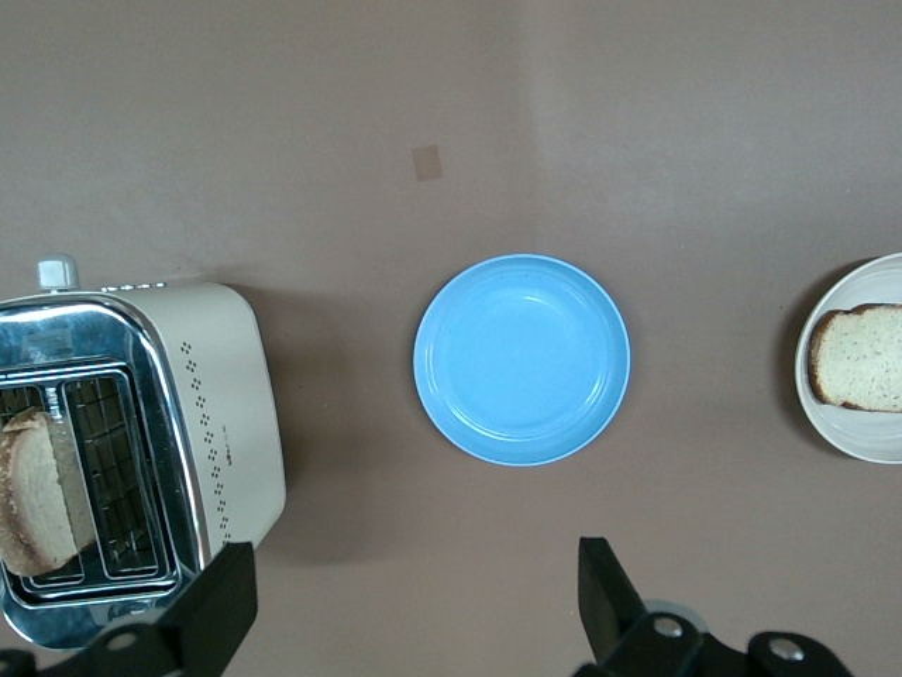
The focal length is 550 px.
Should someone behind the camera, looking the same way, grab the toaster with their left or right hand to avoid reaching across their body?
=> left
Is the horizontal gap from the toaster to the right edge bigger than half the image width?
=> yes
